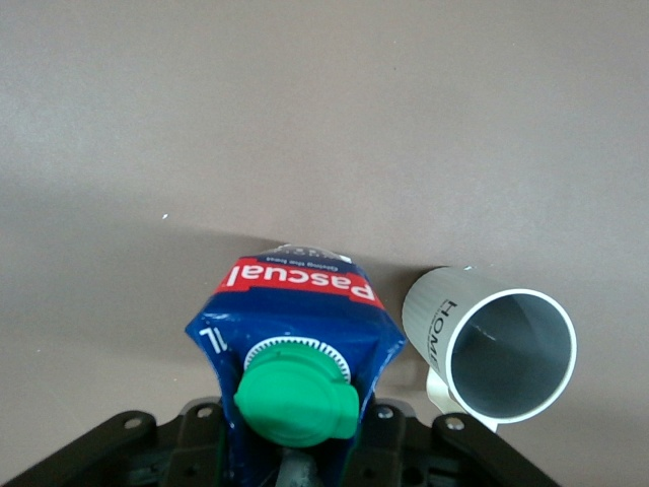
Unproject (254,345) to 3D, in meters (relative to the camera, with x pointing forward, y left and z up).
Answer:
(0.119, 0.022, -0.030)

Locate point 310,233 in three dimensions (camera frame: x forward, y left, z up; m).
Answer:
(0.301, 0.013, 0.011)

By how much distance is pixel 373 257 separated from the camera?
12.14 inches

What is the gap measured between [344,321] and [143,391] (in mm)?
249

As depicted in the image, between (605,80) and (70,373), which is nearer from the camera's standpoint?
(70,373)

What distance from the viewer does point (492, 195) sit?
1.029 ft

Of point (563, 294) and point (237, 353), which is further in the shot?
point (563, 294)

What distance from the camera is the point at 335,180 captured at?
0.298 metres

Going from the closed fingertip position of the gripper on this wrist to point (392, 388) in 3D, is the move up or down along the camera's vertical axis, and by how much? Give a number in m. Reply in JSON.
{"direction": "down", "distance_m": 0.054}

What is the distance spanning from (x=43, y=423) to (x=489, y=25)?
454 millimetres

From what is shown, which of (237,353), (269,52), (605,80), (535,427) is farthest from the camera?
(535,427)

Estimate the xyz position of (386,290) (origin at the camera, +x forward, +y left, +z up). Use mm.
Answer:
(313, -47, -34)

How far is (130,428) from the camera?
10.7cm

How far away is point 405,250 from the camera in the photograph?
0.311 m

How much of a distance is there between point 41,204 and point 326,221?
0.204 m

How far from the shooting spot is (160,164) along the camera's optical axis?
0.929ft

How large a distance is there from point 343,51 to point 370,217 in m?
0.124

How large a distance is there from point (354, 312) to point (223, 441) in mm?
51

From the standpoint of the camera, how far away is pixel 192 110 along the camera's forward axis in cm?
28.1

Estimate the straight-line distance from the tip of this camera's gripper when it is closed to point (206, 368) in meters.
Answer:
0.166

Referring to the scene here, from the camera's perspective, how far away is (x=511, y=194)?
0.315 metres

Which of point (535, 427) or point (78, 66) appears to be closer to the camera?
point (78, 66)

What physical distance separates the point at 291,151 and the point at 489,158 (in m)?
0.156

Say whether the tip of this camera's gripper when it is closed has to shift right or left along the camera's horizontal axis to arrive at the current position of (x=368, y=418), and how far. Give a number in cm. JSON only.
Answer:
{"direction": "right", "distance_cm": 2.2}

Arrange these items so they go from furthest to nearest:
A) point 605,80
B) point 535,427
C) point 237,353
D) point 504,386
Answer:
point 535,427 > point 605,80 > point 504,386 > point 237,353

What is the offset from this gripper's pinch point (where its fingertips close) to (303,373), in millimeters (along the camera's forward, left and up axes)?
(-54, -4, 27)

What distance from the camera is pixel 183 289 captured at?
295mm
